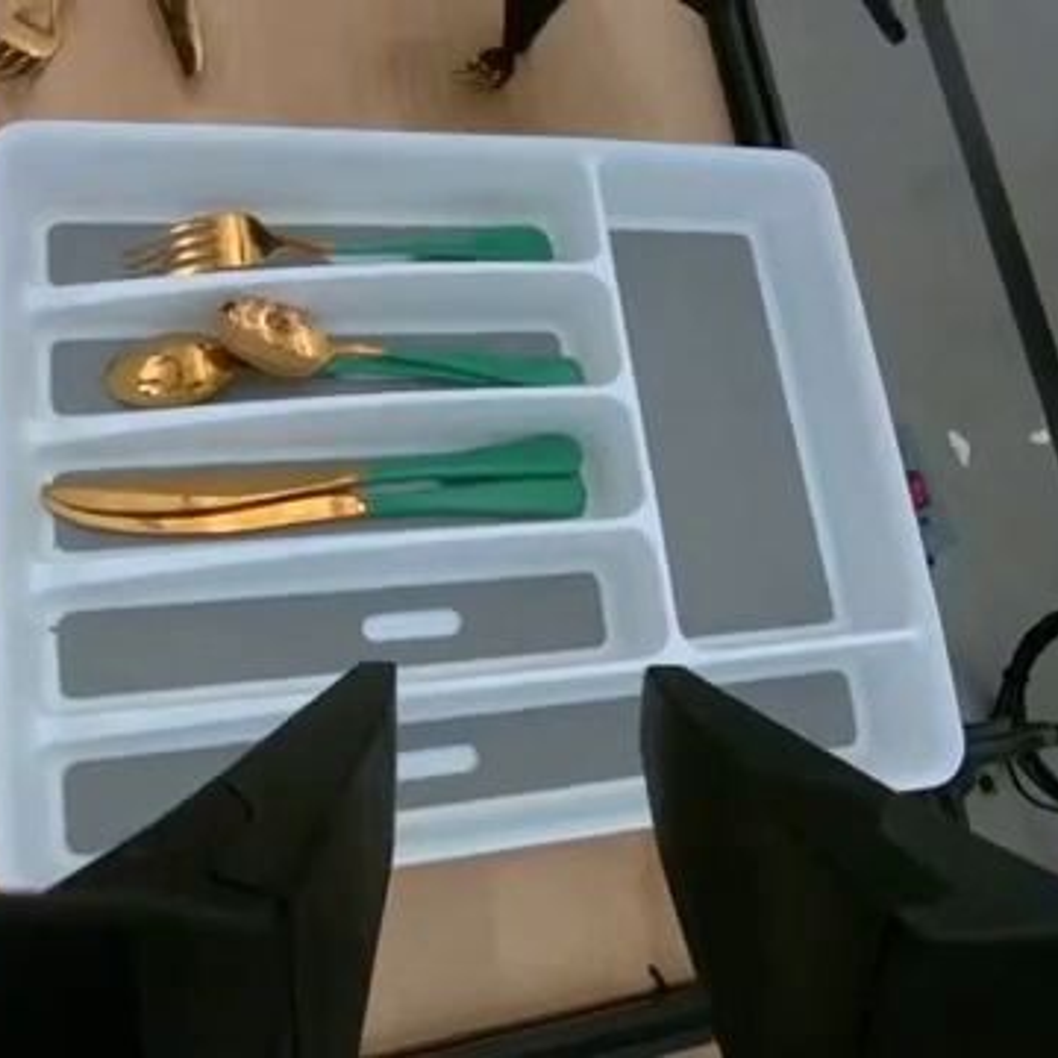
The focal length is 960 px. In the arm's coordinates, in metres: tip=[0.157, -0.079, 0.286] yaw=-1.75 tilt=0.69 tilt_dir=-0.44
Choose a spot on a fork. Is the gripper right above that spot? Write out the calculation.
Fork: pixel (315, 242)
Where the gripper would land: (310, 791)
Offset right in the image ~ -0.008 m
Offset up in the image ~ 0.241 m
Image right, in the arm's axes = (cos(yaw), sin(yaw)) = (cos(-1.75), sin(-1.75)) = (-0.178, -0.984)
Image up, in the arm's axes = (-sin(yaw), cos(yaw)) = (0.984, -0.178)
Move = offset right * image right + offset up * image up = -0.008 * (-0.178, -0.984) + 0.241 * (0.984, -0.178) = (0.239, -0.035) m
Goal = tip + move = (0.157, -0.079) + (0.239, -0.035) = (0.396, -0.114) m
Distance to move = sqrt(0.239**2 + (-0.035)**2) = 0.242 m
Lined up (within 0.02 m)? 0.242 >= 0.02, so no
